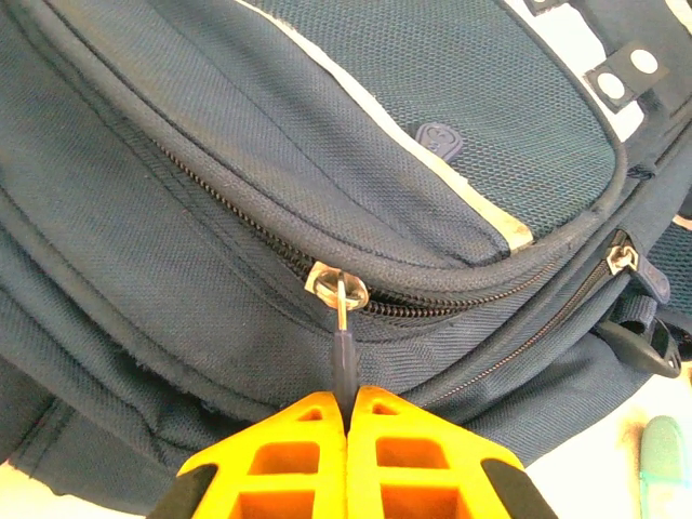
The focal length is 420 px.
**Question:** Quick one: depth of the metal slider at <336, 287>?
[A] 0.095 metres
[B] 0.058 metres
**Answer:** [A]

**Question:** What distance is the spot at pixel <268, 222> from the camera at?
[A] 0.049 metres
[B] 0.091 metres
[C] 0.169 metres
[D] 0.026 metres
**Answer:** [B]

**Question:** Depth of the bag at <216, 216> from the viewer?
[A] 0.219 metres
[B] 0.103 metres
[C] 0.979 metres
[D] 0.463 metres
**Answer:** [B]

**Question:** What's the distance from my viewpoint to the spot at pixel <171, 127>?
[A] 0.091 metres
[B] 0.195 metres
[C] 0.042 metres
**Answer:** [A]

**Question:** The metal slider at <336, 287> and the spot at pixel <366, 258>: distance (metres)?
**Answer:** 0.009 metres.

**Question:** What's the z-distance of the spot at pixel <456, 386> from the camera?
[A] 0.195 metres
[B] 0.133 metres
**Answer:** [B]

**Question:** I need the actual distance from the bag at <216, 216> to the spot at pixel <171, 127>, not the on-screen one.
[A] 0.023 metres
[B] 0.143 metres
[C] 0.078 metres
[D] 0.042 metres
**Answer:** [A]

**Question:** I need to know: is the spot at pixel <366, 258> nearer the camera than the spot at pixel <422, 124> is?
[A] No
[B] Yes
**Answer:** [B]

